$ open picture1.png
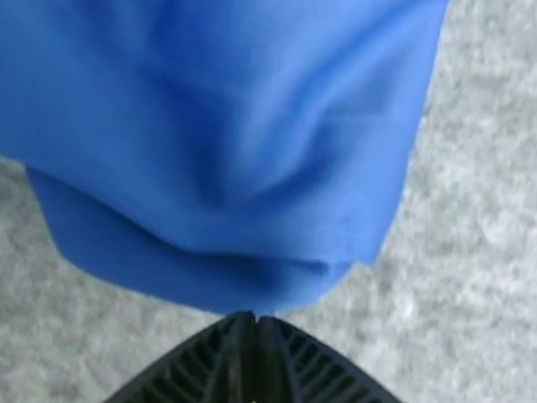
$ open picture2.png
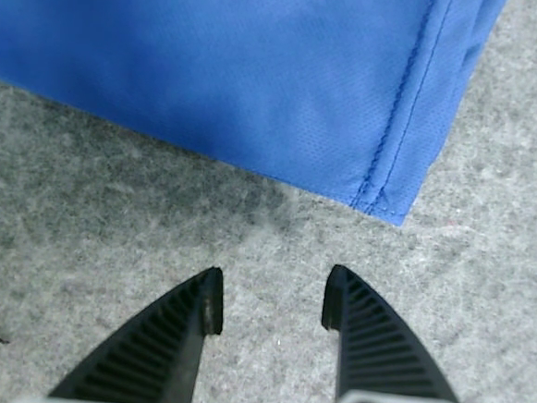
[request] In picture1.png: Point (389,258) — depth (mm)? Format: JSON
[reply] {"estimate_mm": 170}
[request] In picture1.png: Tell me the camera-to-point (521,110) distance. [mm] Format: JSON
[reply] {"estimate_mm": 167}
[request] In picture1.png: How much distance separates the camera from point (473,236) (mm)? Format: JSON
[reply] {"estimate_mm": 167}
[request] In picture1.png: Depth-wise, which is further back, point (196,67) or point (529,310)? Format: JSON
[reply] {"estimate": "point (529,310)"}
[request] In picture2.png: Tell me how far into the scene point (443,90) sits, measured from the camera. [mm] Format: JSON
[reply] {"estimate_mm": 143}
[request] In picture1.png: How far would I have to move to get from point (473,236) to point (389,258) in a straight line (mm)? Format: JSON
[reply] {"estimate_mm": 25}
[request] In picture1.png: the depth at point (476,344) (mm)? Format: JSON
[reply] {"estimate_mm": 165}
